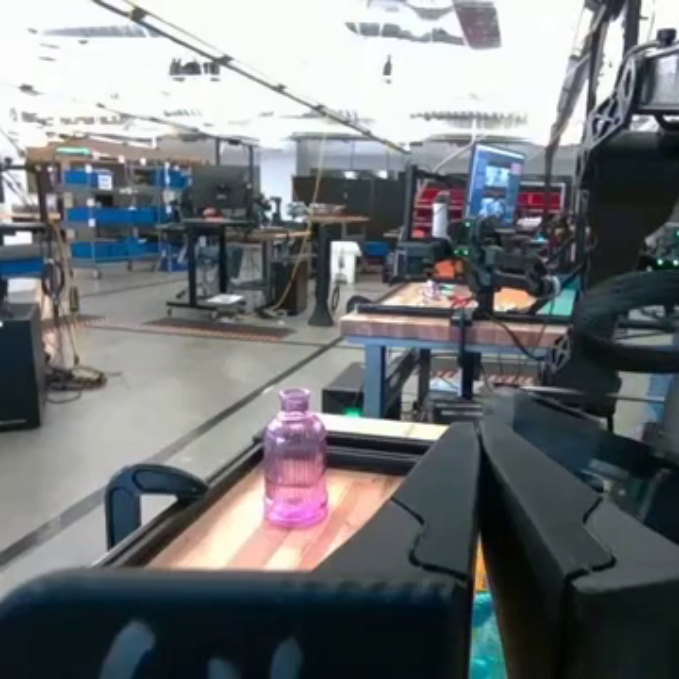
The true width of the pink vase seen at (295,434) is 0.06 m.
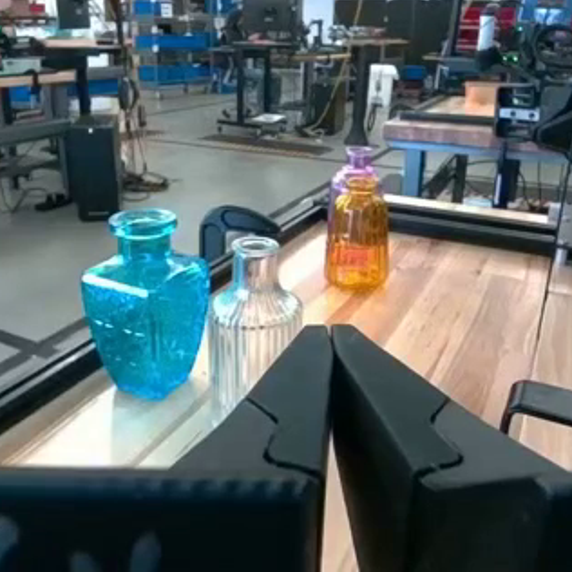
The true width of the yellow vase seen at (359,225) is 0.06 m.
